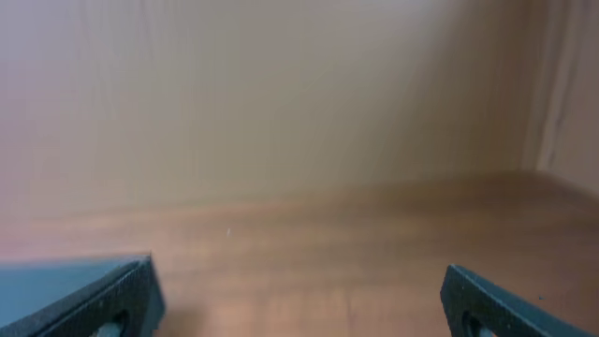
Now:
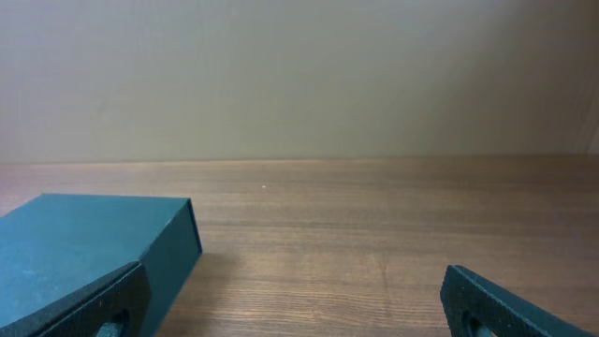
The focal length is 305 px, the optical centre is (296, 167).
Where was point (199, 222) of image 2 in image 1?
[164, 275]
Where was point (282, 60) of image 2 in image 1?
[239, 106]
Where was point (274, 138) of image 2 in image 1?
[237, 180]
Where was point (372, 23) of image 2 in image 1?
[320, 70]
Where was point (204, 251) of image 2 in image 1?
[170, 307]
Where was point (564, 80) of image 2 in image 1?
[490, 112]
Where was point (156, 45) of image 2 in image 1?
[112, 97]
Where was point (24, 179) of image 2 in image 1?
out of view
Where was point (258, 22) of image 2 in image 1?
[214, 73]
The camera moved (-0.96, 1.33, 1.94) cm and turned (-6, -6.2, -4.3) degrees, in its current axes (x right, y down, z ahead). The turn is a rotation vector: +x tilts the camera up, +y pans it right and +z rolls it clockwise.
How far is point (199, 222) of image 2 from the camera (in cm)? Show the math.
Same point in image 1: (164, 275)
Lens distortion: small
Without the rotation = (164, 275) rotated by (6, 6.2, 4.3) degrees = (199, 229)
Parallax in y = 229 - 222 = 7 px, too small to triangulate
Depth by eye: about 45.0 cm
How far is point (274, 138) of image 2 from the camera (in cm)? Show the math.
Same point in image 1: (237, 180)
Lens distortion: small
Without the rotation = (237, 180) rotated by (6, 6.2, 4.3) degrees = (271, 145)
Parallax in y = 145 - 138 = 7 px, too small to triangulate
Depth by eye: about 62.8 cm
